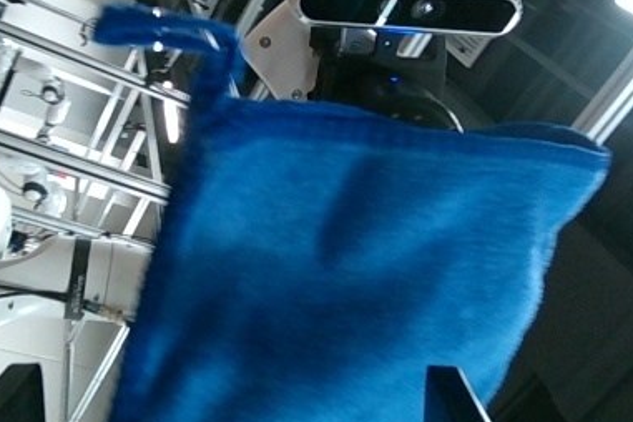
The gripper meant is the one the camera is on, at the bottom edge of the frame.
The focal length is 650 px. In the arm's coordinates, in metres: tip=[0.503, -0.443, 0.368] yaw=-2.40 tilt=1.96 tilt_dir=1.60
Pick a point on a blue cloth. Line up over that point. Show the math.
Blue cloth: at (346, 248)
Where the gripper would land: (235, 403)
Offset right in the picture ≈ 0.039 m
Offset up in the picture ≈ -0.028 m, after correcting for the viewing angle (in raw pixels, the point is above the landing spot)
Picture right, in the arm's axes = (cos(yaw), sin(yaw)) = (cos(-2.40), sin(-2.40)) = (-0.737, -0.675)
Picture up, in the arm's axes = (-sin(yaw), cos(yaw)) = (0.675, -0.737)
Move = offset right × picture right + offset up × picture up = 0.039 × (-0.737, -0.675) + (-0.028) × (0.675, -0.737) = (-0.048, -0.006) m
New position = tip + move = (0.503, -0.443) + (-0.048, -0.006) = (0.455, -0.449) m
Length of the move = √((-0.048)² + (-0.006)²) = 0.048 m
Already lined up (within 0.02 m)? 0.048 ≥ 0.02, so no
